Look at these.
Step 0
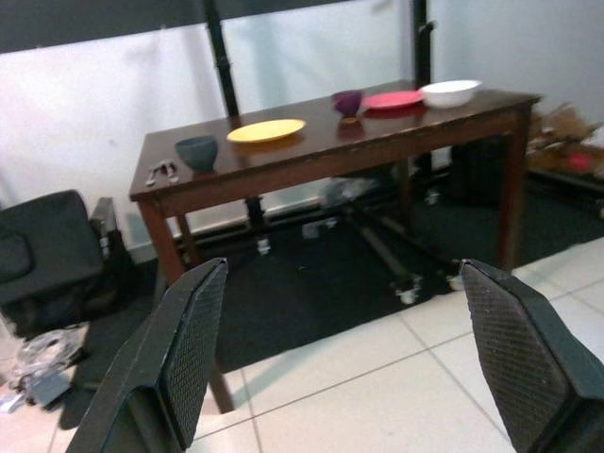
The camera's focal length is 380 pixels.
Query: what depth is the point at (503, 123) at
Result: 36.2 in
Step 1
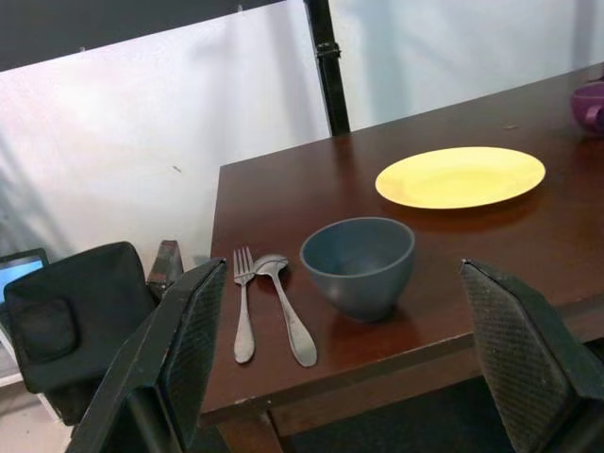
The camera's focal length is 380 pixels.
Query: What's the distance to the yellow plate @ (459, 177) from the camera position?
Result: 20.2 in
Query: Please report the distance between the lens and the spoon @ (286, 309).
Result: 13.5 in
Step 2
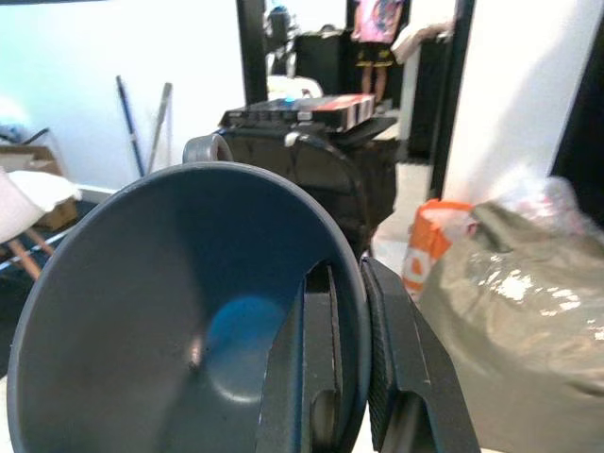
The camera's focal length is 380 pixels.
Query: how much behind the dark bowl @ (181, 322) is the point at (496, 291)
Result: 26.7 in
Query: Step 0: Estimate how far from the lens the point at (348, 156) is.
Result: 32.0 in
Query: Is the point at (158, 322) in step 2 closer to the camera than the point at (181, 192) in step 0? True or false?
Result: true
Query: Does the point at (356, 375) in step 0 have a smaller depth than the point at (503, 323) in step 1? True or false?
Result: false
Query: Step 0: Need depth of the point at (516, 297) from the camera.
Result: 3.3 in
